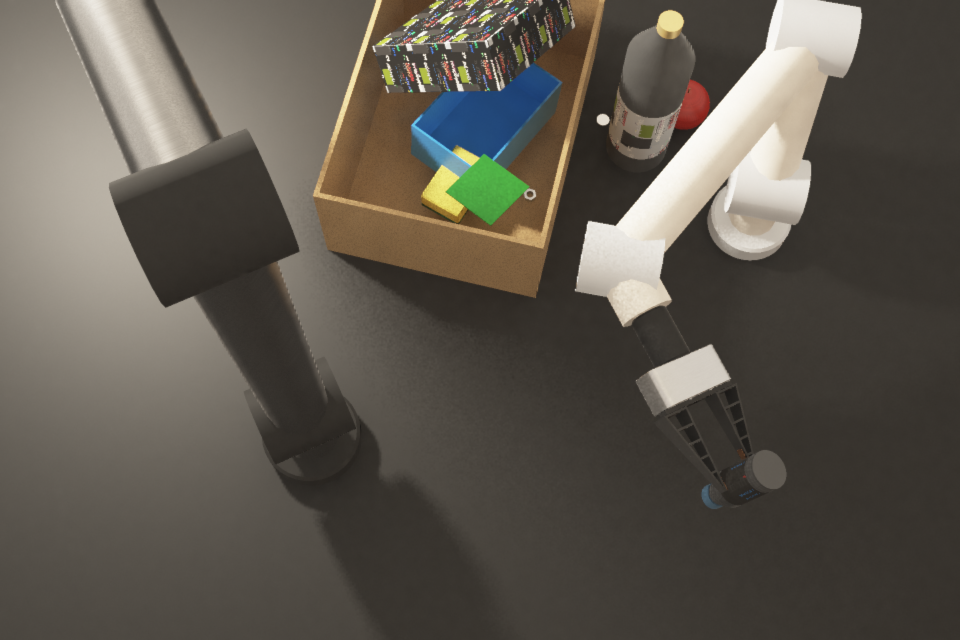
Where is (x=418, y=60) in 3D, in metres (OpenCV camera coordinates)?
(-0.079, -0.332, 1.506)

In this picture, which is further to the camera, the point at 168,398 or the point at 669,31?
the point at 168,398

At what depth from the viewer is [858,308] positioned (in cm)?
163.1

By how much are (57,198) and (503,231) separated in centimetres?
63.7

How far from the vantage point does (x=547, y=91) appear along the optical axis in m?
1.671

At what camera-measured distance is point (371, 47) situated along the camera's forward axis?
5.251 feet

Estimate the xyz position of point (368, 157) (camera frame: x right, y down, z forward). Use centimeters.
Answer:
(-16.1, -23.5, 170.0)

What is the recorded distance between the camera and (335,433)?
1.412m

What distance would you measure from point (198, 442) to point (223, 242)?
788 mm

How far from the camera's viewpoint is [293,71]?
1.751 metres

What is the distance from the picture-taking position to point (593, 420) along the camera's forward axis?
1.571 metres

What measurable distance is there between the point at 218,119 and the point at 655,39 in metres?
0.661

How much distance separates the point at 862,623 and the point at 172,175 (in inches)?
42.40

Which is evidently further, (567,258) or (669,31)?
(567,258)

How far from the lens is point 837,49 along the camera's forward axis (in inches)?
55.03

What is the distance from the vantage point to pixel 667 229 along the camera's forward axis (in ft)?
4.582
